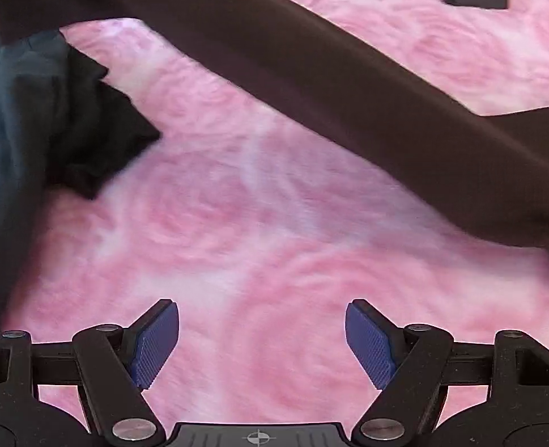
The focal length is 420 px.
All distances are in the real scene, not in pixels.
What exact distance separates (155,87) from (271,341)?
0.227m

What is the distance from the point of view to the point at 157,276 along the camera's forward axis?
0.234 m

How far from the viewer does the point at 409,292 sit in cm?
20.9

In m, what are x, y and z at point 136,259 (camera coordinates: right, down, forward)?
(-0.081, 0.022, 0.242)

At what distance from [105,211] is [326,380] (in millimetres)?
174

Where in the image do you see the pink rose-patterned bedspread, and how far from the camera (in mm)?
(247, 210), 249 mm

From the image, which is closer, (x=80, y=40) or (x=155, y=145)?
(x=155, y=145)

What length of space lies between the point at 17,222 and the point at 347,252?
8.52 inches

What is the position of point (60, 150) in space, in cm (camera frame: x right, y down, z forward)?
(-16.3, -5.5, 29.3)

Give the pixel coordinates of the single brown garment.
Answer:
(315,55)

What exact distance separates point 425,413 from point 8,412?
70mm

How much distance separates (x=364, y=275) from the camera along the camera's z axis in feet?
0.713

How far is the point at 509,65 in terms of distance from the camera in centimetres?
28.3

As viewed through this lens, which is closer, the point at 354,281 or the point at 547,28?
the point at 354,281

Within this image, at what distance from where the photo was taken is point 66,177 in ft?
0.942

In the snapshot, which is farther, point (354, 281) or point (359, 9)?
point (359, 9)

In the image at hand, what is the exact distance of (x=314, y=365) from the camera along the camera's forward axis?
0.647 ft

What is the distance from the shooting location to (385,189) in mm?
242

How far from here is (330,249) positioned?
8.98 inches
